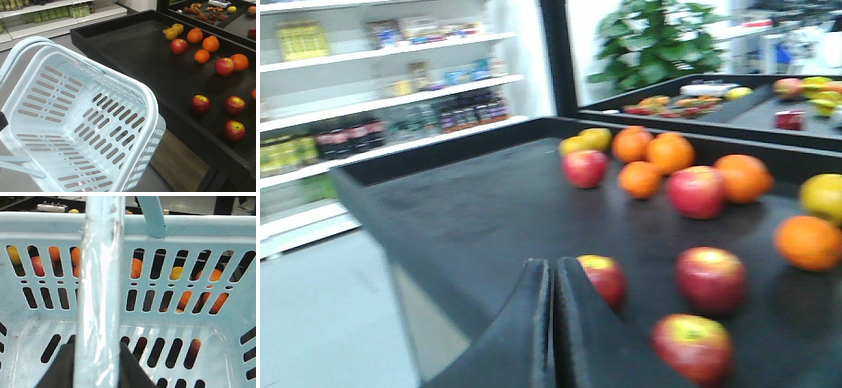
From point (162, 235) to the basket @ (224, 228) it is 4.2 cm.
Seen from the camera, the basket @ (224, 228) lies at a depth of 24.3 cm.
The estimated depth of point (250, 369) from the camera is 31.1 cm.
